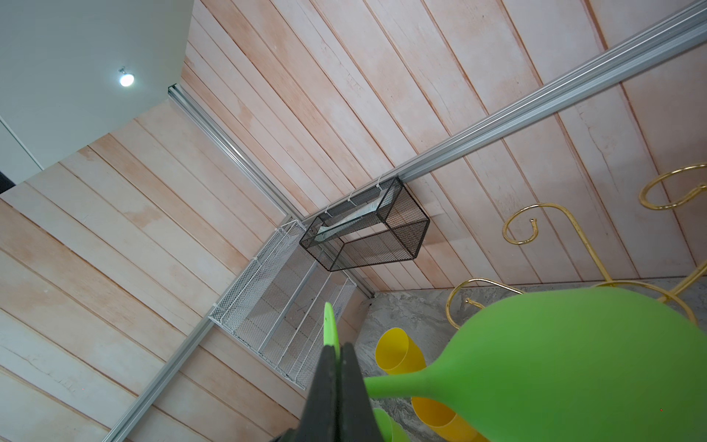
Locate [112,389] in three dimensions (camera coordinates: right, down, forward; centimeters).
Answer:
(-50.0, 36.2, 55.1)

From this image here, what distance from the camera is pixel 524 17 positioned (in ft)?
1.072

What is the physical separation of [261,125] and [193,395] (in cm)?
69.2

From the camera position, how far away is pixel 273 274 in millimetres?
683

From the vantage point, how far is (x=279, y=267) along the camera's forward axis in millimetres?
691

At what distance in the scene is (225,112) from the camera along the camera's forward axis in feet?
2.440

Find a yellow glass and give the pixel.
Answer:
[398, 352]

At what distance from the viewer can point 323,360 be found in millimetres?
83

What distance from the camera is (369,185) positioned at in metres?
0.595

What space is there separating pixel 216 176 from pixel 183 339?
1.461 feet

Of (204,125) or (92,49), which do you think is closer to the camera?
(92,49)

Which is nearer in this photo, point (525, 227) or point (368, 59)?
point (368, 59)

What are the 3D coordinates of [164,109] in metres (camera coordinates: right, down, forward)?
(-0.517, -0.305, 0.744)

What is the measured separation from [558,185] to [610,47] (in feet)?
0.648

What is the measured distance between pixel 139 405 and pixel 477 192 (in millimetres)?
856

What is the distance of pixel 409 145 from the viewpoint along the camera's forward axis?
20.75 inches

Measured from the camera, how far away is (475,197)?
1.726ft

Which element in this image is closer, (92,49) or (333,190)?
(92,49)
